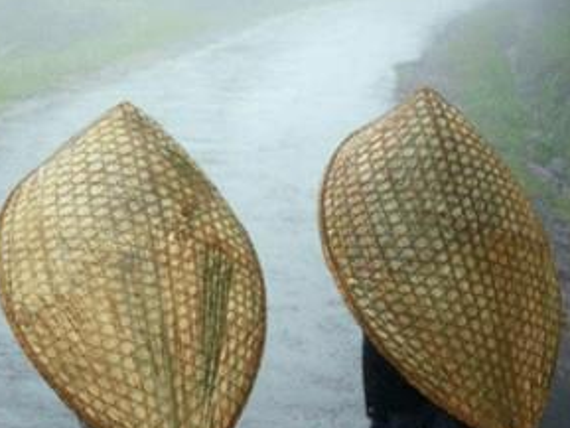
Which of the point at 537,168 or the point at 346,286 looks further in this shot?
the point at 537,168

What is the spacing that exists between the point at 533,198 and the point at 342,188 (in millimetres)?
6174

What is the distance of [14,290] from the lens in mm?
2651

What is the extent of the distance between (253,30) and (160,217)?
20.2 meters

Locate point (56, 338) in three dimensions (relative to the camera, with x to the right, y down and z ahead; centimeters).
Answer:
(-62, 34, 256)

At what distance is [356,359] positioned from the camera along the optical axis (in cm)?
542

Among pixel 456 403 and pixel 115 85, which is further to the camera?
pixel 115 85

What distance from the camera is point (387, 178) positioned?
118 inches

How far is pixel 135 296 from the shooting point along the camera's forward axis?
2.59m

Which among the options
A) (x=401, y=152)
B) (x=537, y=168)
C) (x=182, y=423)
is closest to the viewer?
(x=182, y=423)

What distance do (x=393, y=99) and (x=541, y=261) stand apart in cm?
1065

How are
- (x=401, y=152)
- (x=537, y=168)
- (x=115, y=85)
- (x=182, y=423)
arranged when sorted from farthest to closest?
1. (x=115, y=85)
2. (x=537, y=168)
3. (x=401, y=152)
4. (x=182, y=423)

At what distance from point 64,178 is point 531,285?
1.45 meters

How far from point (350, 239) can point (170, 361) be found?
695mm

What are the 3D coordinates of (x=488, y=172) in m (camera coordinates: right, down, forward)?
(0.63, -0.13, 3.11)

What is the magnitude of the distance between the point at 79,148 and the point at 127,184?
241 mm

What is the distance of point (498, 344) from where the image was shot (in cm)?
287

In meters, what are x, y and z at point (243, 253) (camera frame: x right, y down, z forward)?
(-0.13, 0.12, 2.89)

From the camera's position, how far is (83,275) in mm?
2605

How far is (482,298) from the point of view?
2880mm

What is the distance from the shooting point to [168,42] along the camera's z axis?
20.0 metres

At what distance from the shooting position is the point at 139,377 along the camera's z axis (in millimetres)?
2517
